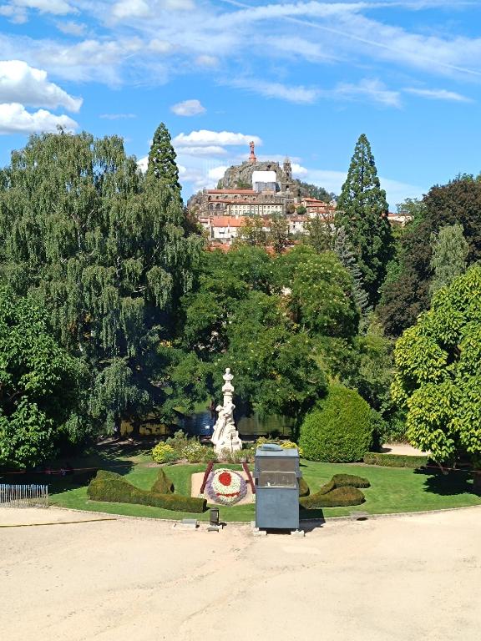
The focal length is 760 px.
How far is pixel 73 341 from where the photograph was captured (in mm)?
39062

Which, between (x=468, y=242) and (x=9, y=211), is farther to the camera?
(x=468, y=242)

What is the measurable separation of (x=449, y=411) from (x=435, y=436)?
1.29 meters

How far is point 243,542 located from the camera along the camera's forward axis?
25.3 m

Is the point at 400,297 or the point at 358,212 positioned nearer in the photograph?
the point at 400,297

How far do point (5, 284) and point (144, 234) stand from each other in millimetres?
7488

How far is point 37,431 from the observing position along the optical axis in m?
31.0

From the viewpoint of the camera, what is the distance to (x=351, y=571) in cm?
2256

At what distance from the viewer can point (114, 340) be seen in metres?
38.3

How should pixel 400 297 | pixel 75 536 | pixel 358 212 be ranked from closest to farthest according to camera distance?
pixel 75 536
pixel 400 297
pixel 358 212

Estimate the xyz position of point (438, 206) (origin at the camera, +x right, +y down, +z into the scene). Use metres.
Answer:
(15.99, -9.19, 61.44)

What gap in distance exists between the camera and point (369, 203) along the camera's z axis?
72.7 metres

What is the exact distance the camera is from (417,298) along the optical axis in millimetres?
59000

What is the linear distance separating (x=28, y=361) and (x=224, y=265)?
621 inches

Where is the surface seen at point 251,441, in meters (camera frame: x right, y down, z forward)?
(0.61, 6.62, 41.50)

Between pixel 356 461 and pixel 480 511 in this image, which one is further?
pixel 356 461

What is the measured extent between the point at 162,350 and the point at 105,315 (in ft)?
14.0

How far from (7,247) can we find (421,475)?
23.2 metres

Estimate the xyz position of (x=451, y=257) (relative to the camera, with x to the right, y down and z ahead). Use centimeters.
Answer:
(1554, -465, 5616)

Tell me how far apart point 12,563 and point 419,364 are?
58.5 ft

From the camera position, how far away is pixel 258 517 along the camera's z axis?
2627cm

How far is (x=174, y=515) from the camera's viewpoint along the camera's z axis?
28812 mm

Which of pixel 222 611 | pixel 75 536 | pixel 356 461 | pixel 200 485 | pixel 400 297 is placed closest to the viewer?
pixel 222 611
